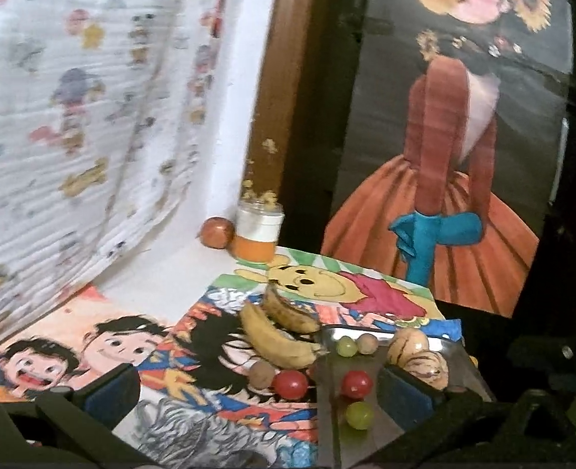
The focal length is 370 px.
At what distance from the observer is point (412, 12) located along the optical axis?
31.96 inches

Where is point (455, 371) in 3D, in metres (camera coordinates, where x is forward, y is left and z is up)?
(0.404, -0.210, -0.162)

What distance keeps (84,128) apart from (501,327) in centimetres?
109.4

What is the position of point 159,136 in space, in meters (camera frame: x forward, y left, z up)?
(0.478, 0.173, 0.138)

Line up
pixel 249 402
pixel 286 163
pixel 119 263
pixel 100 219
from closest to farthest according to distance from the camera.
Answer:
pixel 249 402 → pixel 100 219 → pixel 119 263 → pixel 286 163

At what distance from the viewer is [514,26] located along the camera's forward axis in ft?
2.51

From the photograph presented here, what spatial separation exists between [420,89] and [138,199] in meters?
0.73

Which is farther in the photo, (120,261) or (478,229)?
(478,229)

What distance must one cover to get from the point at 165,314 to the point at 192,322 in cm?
3.7

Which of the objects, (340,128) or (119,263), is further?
(340,128)

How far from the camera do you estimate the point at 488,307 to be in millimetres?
932

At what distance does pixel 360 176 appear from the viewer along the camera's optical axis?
3.038ft

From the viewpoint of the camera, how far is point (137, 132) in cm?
44.5

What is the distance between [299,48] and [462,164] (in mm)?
496

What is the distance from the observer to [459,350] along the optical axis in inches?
17.27

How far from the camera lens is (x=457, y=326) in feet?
1.60

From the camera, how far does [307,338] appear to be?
44.6cm

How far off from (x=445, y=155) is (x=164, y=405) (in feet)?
2.82

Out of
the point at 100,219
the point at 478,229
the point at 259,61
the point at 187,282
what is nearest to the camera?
the point at 100,219

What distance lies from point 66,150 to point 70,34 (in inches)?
4.42

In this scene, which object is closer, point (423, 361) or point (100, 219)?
point (423, 361)

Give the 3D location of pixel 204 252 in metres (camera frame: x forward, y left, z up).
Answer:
(0.683, 0.156, -0.032)

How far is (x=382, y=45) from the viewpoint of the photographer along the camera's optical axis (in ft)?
2.77
